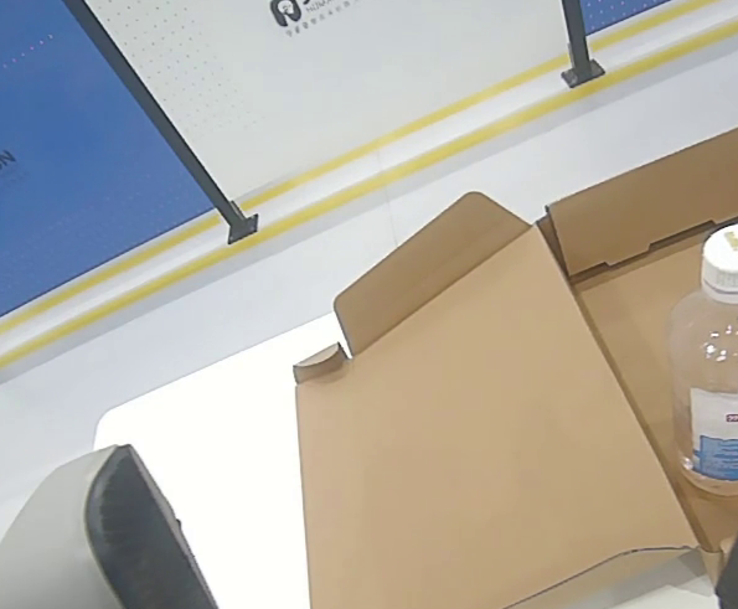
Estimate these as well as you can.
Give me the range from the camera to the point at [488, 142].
2.308 m
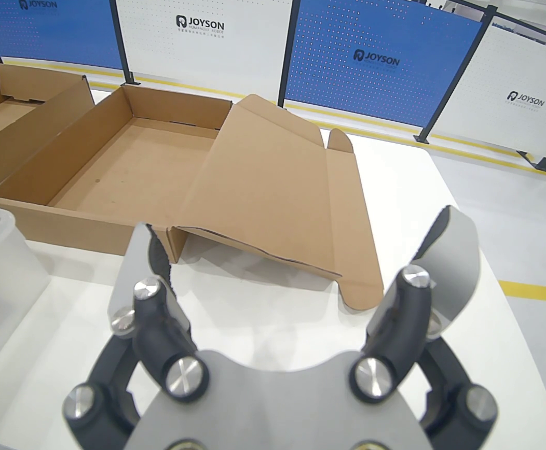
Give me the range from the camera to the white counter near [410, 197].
0.450 m
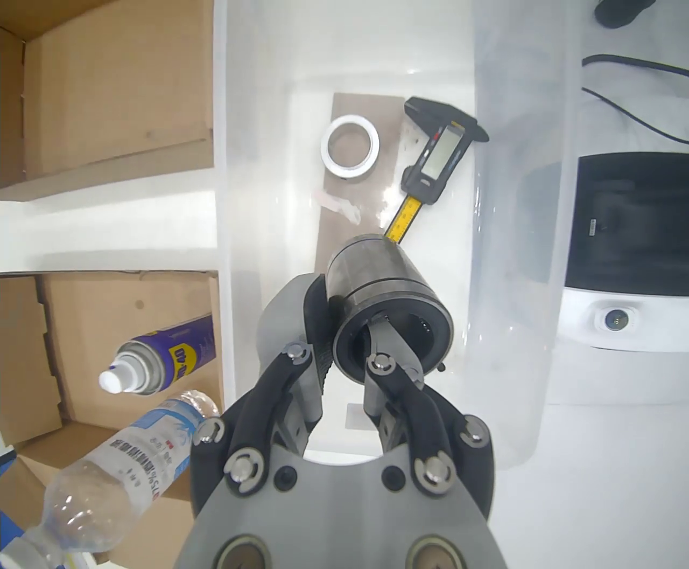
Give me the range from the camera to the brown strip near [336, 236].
0.239 m
